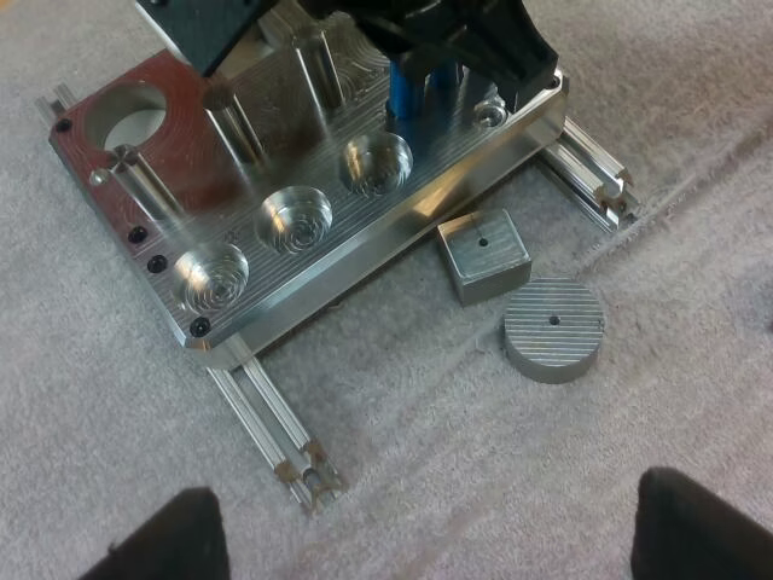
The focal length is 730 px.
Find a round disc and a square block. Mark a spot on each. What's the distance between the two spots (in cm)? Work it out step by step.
Round disc: at (554, 330), depth ~ 37.0 cm
Square block: at (484, 257), depth ~ 39.1 cm
Offset in the image plane ~ 5.0 cm
Depth offset = 39.1 - 37.0 = 2.1 cm
Distance = sqrt(offset in the image plane**2 + depth offset**2) = sqrt(5.0**2 + 2.1**2) = 5.4 cm
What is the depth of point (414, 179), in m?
0.38
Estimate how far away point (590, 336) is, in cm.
36.6
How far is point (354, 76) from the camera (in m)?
0.42
